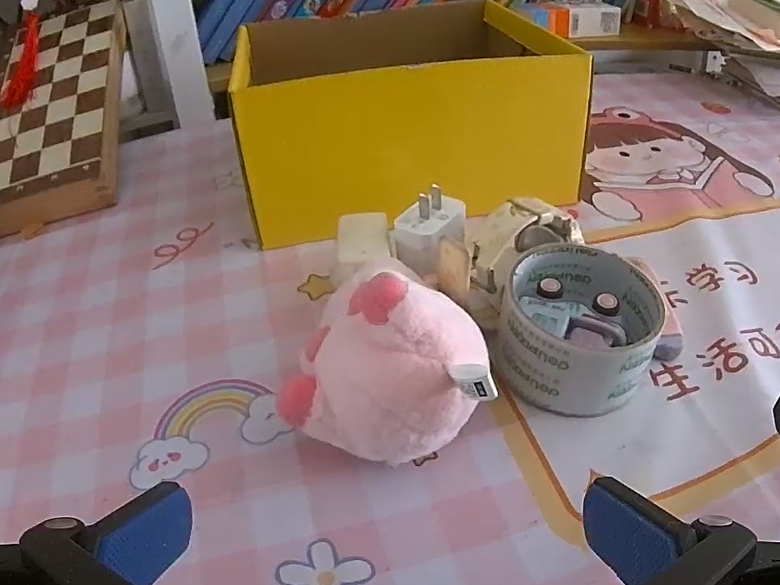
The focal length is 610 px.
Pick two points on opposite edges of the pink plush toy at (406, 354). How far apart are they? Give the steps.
Real size ≈ 7.9 cm
Opposite edges: (358, 457), (437, 290)
Apparent size = √((437 - 358)² + (457 - 290)²) = 185 px
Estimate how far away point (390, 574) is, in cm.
23.4
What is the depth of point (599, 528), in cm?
12.5
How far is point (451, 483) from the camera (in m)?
0.27
